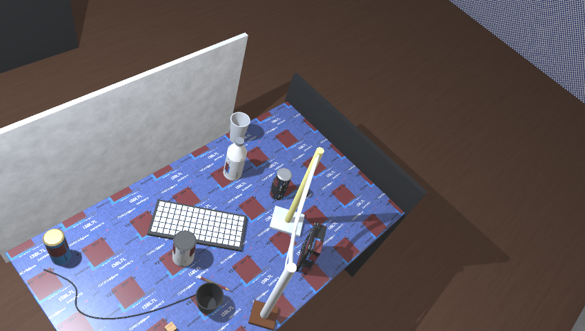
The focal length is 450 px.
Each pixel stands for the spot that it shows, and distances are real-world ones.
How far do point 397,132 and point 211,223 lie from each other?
5.635ft

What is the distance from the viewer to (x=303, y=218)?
1.584 metres

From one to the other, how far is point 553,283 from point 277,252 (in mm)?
1800

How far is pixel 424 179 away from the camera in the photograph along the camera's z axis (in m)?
2.688

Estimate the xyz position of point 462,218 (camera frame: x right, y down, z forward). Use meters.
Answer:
(0.973, 0.302, 2.584)

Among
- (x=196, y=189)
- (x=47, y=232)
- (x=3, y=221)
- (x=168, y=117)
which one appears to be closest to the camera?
(x=47, y=232)

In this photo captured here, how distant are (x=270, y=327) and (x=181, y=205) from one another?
491 mm

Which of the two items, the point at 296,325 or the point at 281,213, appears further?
the point at 296,325

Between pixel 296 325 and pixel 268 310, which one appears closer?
pixel 268 310

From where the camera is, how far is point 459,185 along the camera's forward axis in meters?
2.730

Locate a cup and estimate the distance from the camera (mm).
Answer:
(239, 121), 1701 mm

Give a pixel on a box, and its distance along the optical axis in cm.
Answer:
[311, 248], 134.7 cm

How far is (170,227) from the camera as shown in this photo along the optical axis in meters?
1.446

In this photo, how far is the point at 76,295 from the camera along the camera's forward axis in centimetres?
127.2

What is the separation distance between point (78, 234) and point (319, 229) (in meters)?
0.737

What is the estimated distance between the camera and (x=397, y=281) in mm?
2250

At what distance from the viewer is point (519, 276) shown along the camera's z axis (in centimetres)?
243.9

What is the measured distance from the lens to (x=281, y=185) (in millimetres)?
1538

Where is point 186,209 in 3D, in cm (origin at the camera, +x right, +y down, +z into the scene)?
(-35.0, 14.7, 149.2)
